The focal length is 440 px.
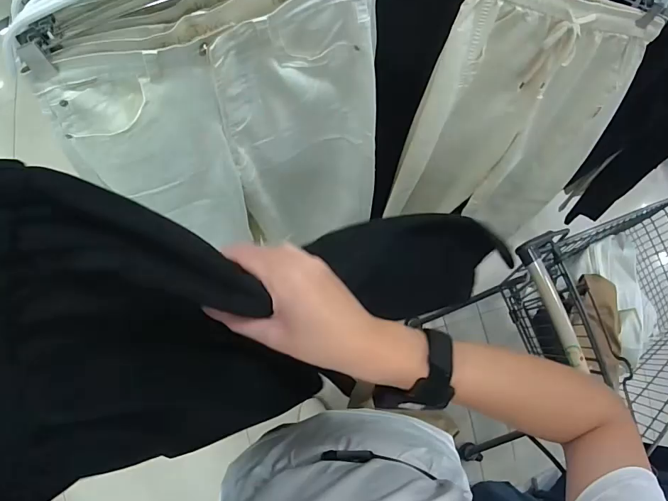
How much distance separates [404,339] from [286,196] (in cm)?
54.2

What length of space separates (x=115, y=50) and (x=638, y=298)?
1.32m

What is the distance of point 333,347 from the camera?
33.0 centimetres

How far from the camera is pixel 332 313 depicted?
1.091ft

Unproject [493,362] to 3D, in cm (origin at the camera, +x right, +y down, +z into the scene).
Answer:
(13.7, 8.7, 34.4)

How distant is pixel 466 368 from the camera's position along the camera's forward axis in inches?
13.46

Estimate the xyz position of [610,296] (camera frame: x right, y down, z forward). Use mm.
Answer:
(728, 79, 969)

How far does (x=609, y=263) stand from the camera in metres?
1.04

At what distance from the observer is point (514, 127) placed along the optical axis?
2.311 ft

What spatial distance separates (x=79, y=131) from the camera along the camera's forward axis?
0.42m

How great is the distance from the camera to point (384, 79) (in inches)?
25.98

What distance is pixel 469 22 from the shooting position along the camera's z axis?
48.4 cm

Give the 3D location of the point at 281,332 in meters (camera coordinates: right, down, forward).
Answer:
(-0.041, 0.064, 0.334)

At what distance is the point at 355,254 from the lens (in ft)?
1.67
